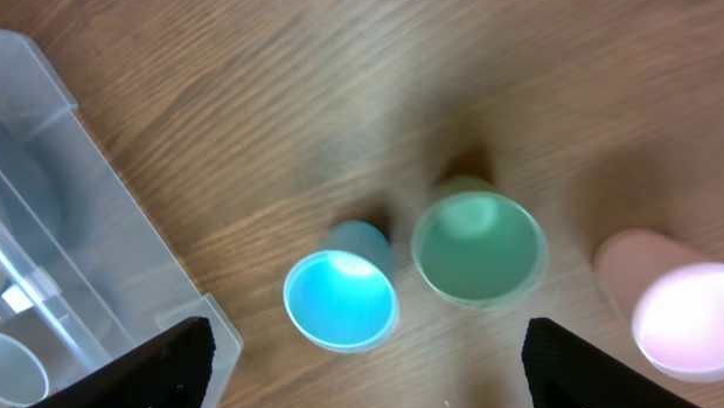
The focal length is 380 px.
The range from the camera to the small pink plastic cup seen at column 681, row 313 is 24.7 cm.
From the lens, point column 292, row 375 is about 39.2 cm away.
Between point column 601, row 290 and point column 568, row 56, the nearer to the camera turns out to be point column 568, row 56.
